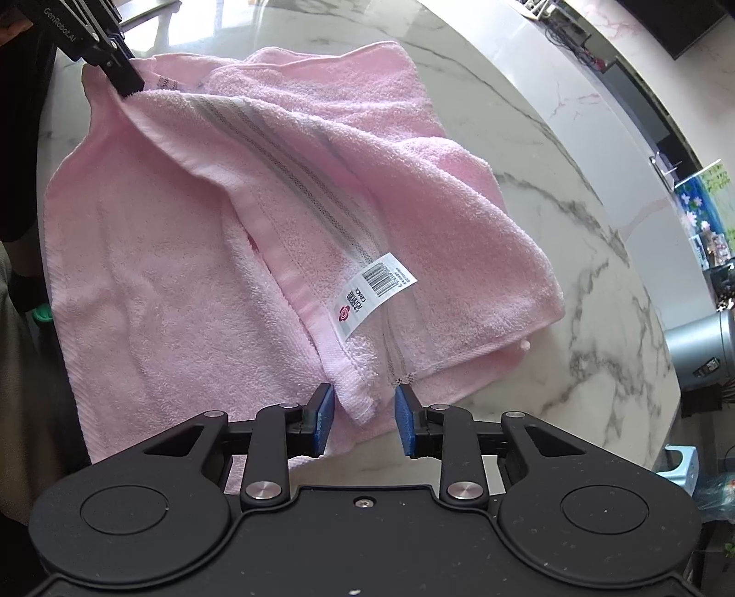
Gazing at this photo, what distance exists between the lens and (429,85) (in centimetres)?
27.3

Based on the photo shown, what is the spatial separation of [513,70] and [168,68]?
1.533m

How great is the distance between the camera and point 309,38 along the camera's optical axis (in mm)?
242

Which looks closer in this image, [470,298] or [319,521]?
[319,521]

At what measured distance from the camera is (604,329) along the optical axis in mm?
258

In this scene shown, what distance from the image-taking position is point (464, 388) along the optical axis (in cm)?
15.3

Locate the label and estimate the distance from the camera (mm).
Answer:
[375, 294], 135 mm

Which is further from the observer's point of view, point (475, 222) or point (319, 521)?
point (475, 222)

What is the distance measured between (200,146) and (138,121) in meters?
0.059

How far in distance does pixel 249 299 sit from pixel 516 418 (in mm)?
114

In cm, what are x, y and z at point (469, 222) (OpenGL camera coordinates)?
(4.9, 4.0, -15.1)

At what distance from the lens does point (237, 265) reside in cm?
14.7

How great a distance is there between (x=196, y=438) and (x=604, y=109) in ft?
5.009

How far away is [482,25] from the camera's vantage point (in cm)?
110.9

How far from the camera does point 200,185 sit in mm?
151

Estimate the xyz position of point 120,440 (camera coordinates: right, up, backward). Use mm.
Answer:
(-112, -60, -121)

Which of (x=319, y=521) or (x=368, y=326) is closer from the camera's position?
(x=319, y=521)

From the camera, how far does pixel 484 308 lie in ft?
0.508
